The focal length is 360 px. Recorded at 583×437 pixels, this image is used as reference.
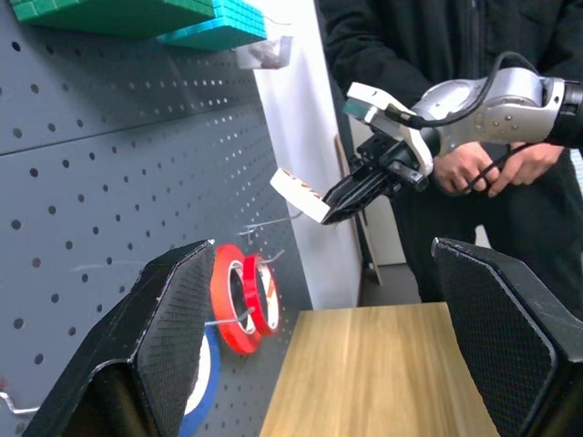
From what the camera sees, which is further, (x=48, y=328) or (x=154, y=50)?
(x=154, y=50)

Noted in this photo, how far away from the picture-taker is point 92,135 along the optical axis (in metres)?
0.27

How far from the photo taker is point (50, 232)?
233 millimetres

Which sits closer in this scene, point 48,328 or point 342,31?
point 48,328

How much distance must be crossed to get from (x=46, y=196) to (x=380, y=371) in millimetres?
446

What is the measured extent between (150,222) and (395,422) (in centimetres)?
35.4

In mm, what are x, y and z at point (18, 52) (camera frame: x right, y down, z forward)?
(-172, -108, 223)

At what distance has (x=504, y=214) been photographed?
2.405ft

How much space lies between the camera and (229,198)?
0.48m

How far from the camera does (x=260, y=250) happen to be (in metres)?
0.54

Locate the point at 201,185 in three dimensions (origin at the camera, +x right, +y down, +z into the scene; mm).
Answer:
(-103, -43, 416)

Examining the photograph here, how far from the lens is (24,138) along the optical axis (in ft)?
0.73

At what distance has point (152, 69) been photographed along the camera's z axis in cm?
35.0

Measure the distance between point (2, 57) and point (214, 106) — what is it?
27.0 centimetres

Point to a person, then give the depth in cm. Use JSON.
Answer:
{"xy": [455, 55], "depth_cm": 66.5}

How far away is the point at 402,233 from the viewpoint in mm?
856

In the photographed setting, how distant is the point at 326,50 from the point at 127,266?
61.3 cm

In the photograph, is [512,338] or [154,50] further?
[154,50]
